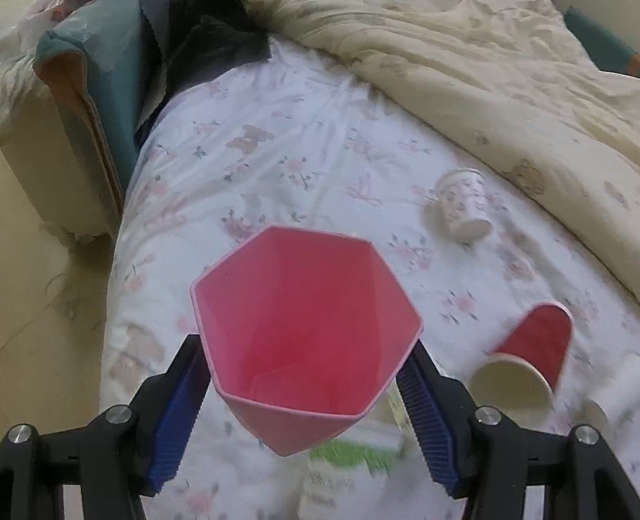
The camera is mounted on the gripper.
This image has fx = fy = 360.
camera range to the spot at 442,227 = 17.3 in
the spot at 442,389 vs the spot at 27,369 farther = The spot at 27,369
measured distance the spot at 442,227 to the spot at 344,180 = 5.4 in
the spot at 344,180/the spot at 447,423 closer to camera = The spot at 447,423
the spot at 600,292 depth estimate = 15.0 in
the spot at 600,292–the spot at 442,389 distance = 18.0 in
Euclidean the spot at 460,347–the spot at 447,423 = 11.7 in
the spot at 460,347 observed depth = 13.5 in
